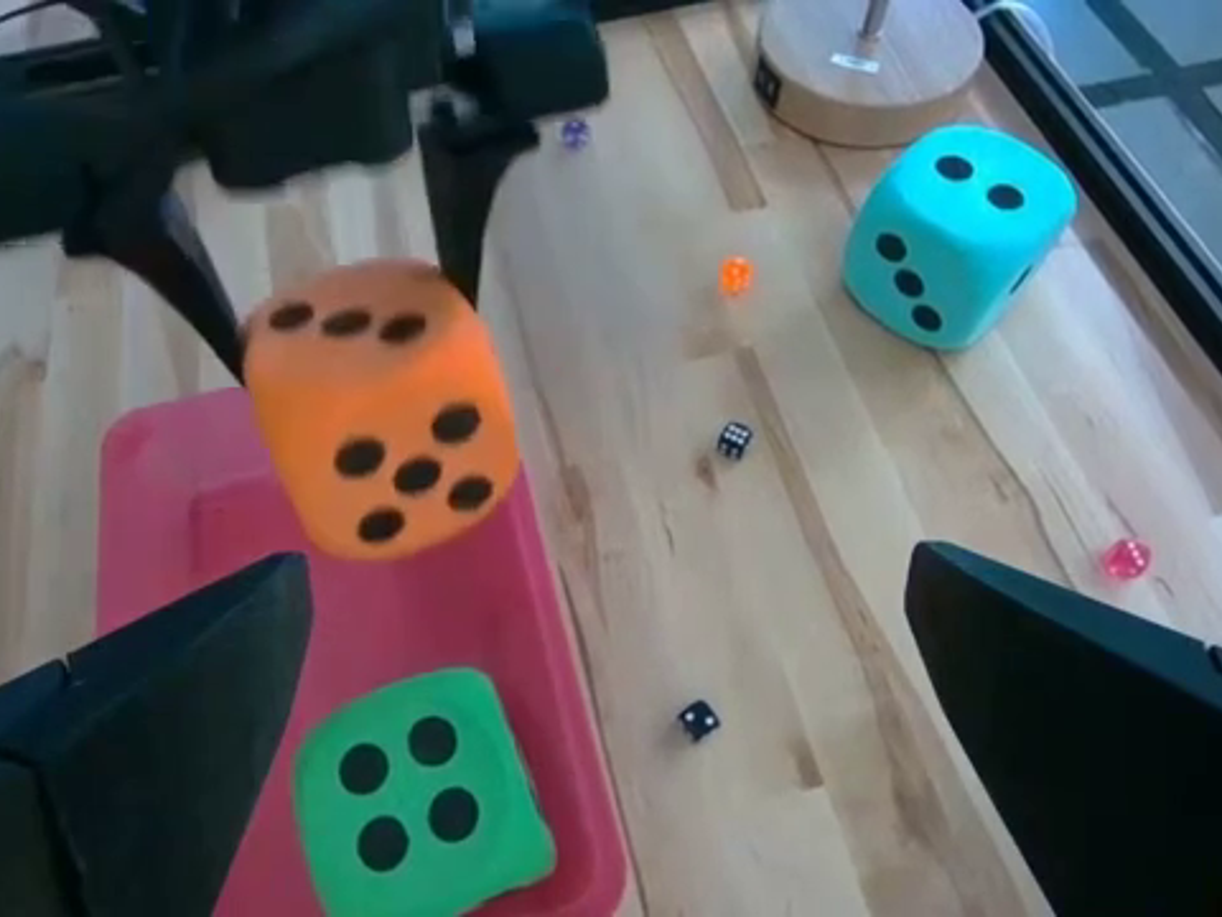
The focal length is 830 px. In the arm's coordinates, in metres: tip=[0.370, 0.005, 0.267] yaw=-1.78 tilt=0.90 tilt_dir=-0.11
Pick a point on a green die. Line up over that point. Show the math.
Green die: at (428, 839)
Spot straight below the gripper: (653, 833)
Error right in the picture: about -0.075 m
Error up in the picture: about -0.010 m
Picture right, in the arm's axes = (cos(yaw), sin(yaw)) = (cos(-1.78), sin(-1.78)) = (-0.208, -0.978)
Picture up, in the arm's axes = (-sin(yaw), cos(yaw)) = (0.978, -0.208)
Move = error right * picture right + error up * picture up = -0.075 * (-0.208, -0.978) + (-0.010) * (0.978, -0.208) = (0.006, 0.075) m
Goal = tip + move = (0.370, 0.005) + (0.006, 0.075) = (0.376, 0.080) m
Distance to move = sqrt(0.006^2 + 0.075^2) = 0.075 m
Lined up before the move (within 0.02 m)? 0.075 >= 0.02, so no
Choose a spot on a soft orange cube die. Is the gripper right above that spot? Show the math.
Soft orange cube die: at (370, 365)
Spot straight below the gripper: (653, 833)
Error right in the picture: about -0.079 m
Error up in the picture: about 0.116 m
Picture right, in the arm's axes = (cos(yaw), sin(yaw)) = (cos(-1.78), sin(-1.78)) = (-0.208, -0.978)
Picture up, in the arm's axes = (-sin(yaw), cos(yaw)) = (0.978, -0.208)
Move = error right * picture right + error up * picture up = -0.079 * (-0.208, -0.978) + 0.116 * (0.978, -0.208) = (0.130, 0.053) m
Goal = tip + move = (0.370, 0.005) + (0.130, 0.053) = (0.500, 0.058) m
Distance to move = sqrt(0.130^2 + 0.053^2) = 0.140 m
Lined up (within 0.02 m)? 0.140 >= 0.02, so no
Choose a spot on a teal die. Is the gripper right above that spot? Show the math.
Teal die: at (971, 205)
Spot straight below the gripper: (653, 833)
Error right in the picture: about 0.168 m
Error up in the picture: about 0.264 m
Picture right, in the arm's axes = (cos(yaw), sin(yaw)) = (cos(-1.78), sin(-1.78)) = (-0.208, -0.978)
Picture up, in the arm's axes = (-sin(yaw), cos(yaw)) = (0.978, -0.208)
Move = error right * picture right + error up * picture up = 0.168 * (-0.208, -0.978) + 0.264 * (0.978, -0.208) = (0.223, -0.219) m
Goal = tip + move = (0.370, 0.005) + (0.223, -0.219) = (0.593, -0.214) m
Distance to move = sqrt(0.223^2 + (-0.219)^2) = 0.313 m
Lined up (within 0.02 m)? 0.313 >= 0.02, so no
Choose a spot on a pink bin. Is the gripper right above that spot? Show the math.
Pink bin: at (456, 607)
Spot straight below the gripper: (653, 833)
Error right in the picture: about -0.088 m
Error up in the picture: about 0.101 m
Picture right, in the arm's axes = (cos(yaw), sin(yaw)) = (cos(-1.78), sin(-1.78)) = (-0.208, -0.978)
Picture up, in the arm's axes = (-sin(yaw), cos(yaw)) = (0.978, -0.208)
Move = error right * picture right + error up * picture up = -0.088 * (-0.208, -0.978) + 0.101 * (0.978, -0.208) = (0.117, 0.065) m
Goal = tip + move = (0.370, 0.005) + (0.117, 0.065) = (0.487, 0.070) m
Distance to move = sqrt(0.117^2 + 0.065^2) = 0.134 m
Lined up (within 0.02 m)? 0.134 >= 0.02, so no
